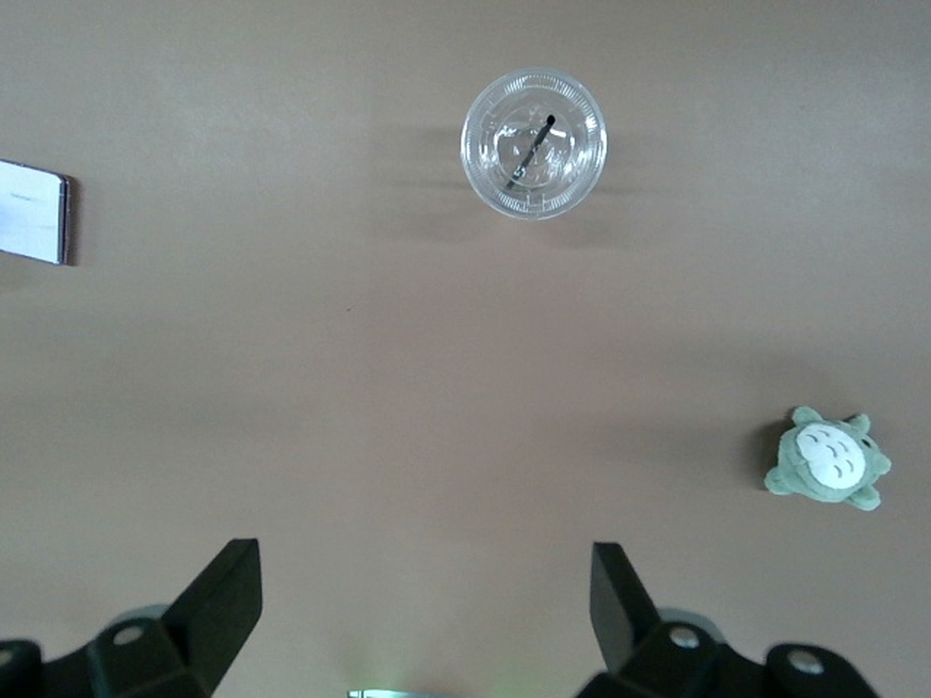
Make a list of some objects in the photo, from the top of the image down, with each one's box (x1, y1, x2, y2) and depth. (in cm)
1. clear plastic cup: [461, 68, 607, 220], 38.2 cm
2. green plush toy: [765, 407, 892, 510], 51.9 cm

